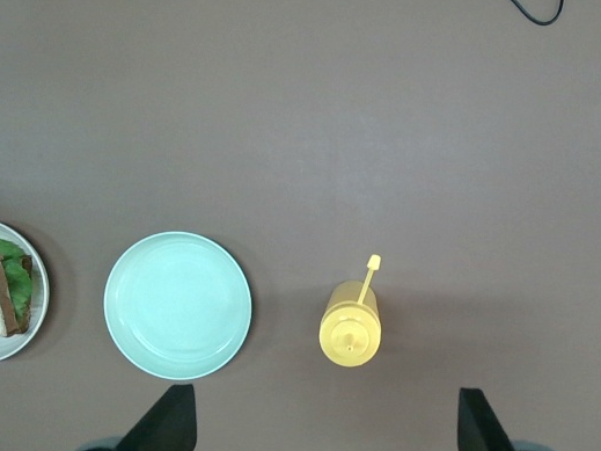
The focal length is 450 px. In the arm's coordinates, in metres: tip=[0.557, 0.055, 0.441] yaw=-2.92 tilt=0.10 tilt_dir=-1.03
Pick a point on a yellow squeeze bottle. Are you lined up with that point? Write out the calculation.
Yellow squeeze bottle: at (351, 326)
Going straight down, the gripper lands at: (360, 273)
Gap right in the image ≈ -0.006 m
Gap up in the image ≈ -0.034 m
Image right, in the arm's axes = (cos(yaw), sin(yaw)) = (cos(-2.92), sin(-2.92)) = (-0.976, -0.220)
Image up, in the arm's axes = (-sin(yaw), cos(yaw)) = (0.220, -0.976)
Move = gap right × image right + gap up × image up = -0.006 × (-0.976, -0.220) + (-0.034) × (0.220, -0.976) = (-0.002, 0.035) m
New position = tip + move = (0.557, 0.055) + (-0.002, 0.035) = (0.555, 0.090) m
Length of the move = √((-0.002)² + 0.035²) = 0.035 m
Lined up (within 0.02 m)? 0.035 ≥ 0.02, so no
